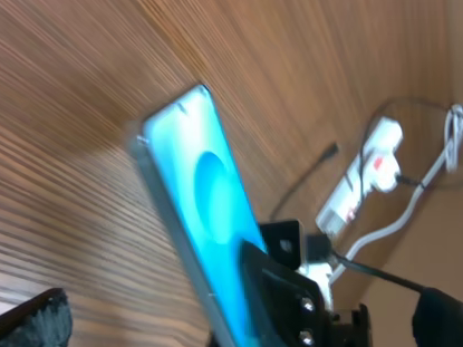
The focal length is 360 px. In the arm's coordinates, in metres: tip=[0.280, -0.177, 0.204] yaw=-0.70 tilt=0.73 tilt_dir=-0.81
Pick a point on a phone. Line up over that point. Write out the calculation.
Phone: pixel (179, 148)
Where the gripper would land: (23, 102)
Error right in the image ≈ 0.022 m
Error up in the image ≈ 0.016 m (measured parallel to the ground, though from here the point appears below the landing spot)
Image right, in the arm's axes = (cos(yaw), sin(yaw)) = (cos(-0.70), sin(-0.70)) = (0.765, -0.644)
Image up, in the arm's axes = (-sin(yaw), cos(yaw)) = (0.644, 0.765)
Move = error right · image right + error up · image up = 0.022 · (0.765, -0.644) + 0.016 · (0.644, 0.765) = (0.027, -0.002) m
New position = tip + move = (0.280, -0.177) + (0.027, -0.002) = (0.307, -0.179) m
Length of the move = √(0.027² + (-0.002)²) = 0.027 m
Lined up before the move (within 0.02 m)? 0.027 ≥ 0.02, so no
